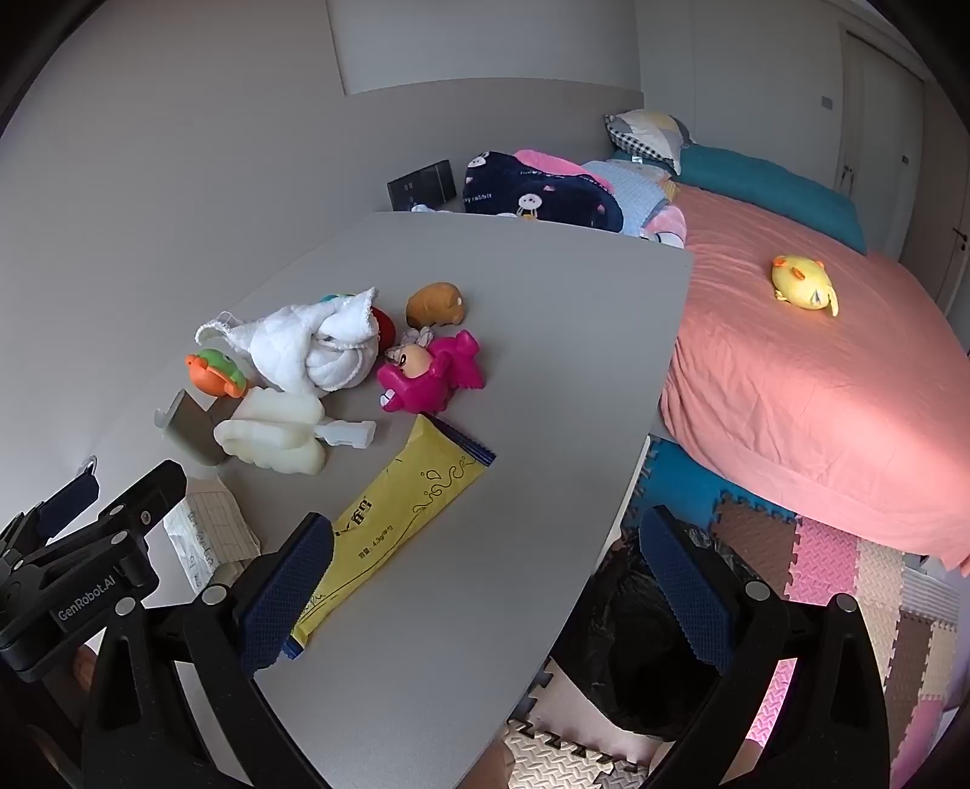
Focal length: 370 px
The physical length of the brown plush @ column 439, row 302 comes to roughly 4.4 cm.
Comparing the black bag @ column 621, row 647 and the brown plush @ column 439, row 302, the more distant object is the black bag.
The black bag @ column 621, row 647 and the brown plush @ column 439, row 302 are 65.6 cm apart.
